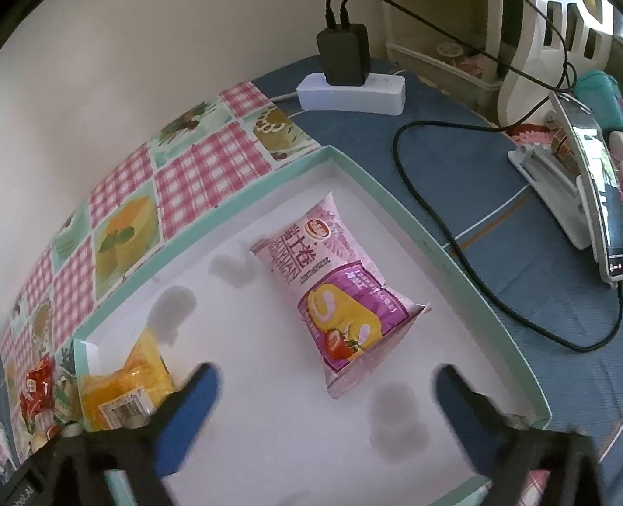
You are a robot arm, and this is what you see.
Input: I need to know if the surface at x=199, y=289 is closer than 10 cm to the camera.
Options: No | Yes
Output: No
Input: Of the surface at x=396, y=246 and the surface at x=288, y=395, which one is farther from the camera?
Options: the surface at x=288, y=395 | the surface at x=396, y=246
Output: the surface at x=396, y=246
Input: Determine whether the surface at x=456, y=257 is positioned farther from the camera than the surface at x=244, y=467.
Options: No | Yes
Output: Yes
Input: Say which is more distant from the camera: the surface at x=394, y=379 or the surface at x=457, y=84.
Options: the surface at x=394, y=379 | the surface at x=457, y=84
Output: the surface at x=457, y=84
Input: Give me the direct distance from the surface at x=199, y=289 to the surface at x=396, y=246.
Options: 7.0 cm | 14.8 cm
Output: 14.8 cm
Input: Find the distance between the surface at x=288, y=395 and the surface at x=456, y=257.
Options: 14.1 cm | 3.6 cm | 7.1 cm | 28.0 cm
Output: 14.1 cm
